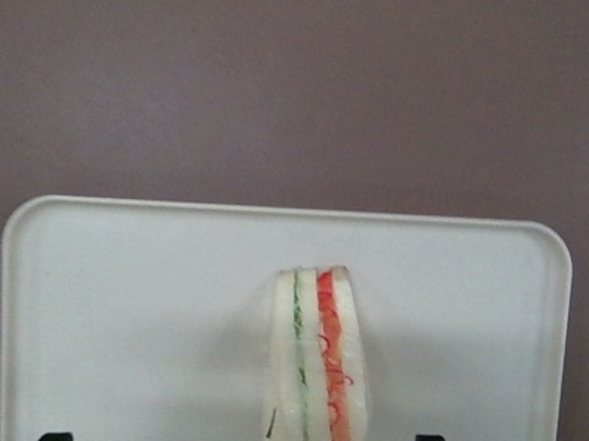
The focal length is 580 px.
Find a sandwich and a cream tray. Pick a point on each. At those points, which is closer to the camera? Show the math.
Sandwich: pixel (316, 386), depth ≈ 33.1 cm
Cream tray: pixel (110, 342), depth ≈ 38.5 cm
Compare the depths: 33.1 < 38.5
Closer: sandwich
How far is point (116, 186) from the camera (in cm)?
38.0
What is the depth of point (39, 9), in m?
0.369
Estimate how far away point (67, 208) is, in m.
0.377
